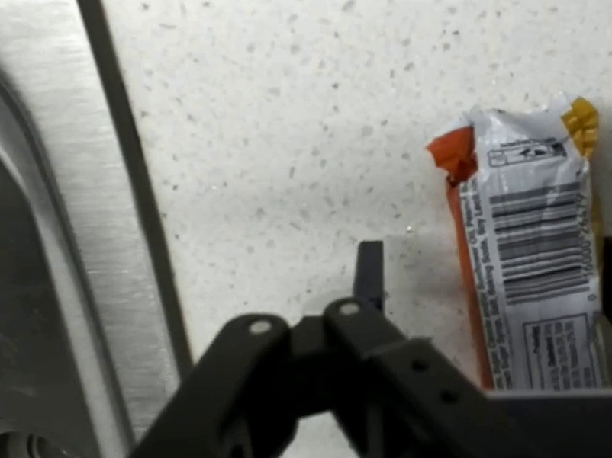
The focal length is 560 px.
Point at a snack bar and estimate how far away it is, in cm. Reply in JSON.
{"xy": [537, 245], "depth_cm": 15.1}
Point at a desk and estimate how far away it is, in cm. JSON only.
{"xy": [262, 78], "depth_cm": 17.2}
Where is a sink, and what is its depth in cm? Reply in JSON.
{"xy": [103, 269], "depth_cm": 19.7}
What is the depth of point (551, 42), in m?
0.16
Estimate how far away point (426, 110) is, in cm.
17.0
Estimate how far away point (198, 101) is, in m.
0.18
